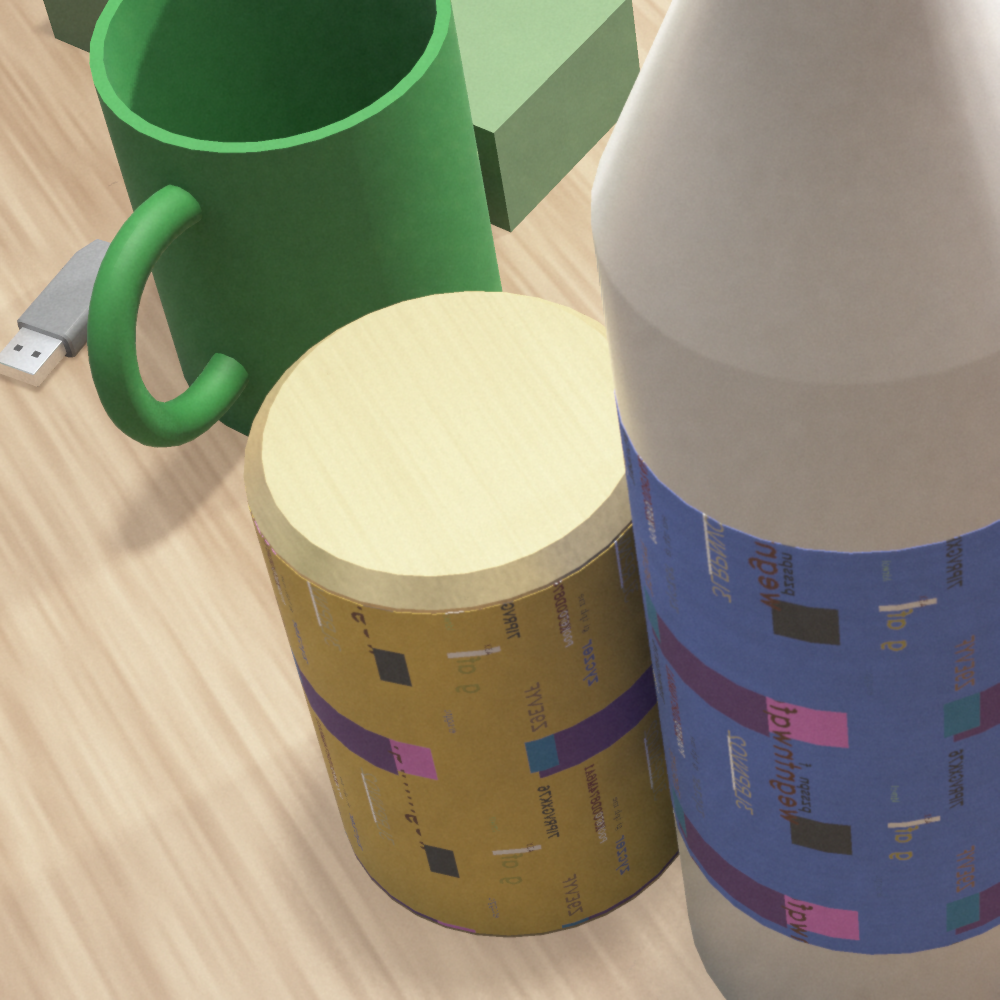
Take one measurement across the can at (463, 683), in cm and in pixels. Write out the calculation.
True size: about 12.6 cm
Opposite edges: (410, 300), (499, 936)
Size in the image = sqrt((499 - 410)^2 + (936 - 300)^2) = 642 px
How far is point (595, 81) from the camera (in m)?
0.68
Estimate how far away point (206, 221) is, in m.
0.59
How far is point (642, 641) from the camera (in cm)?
49.9
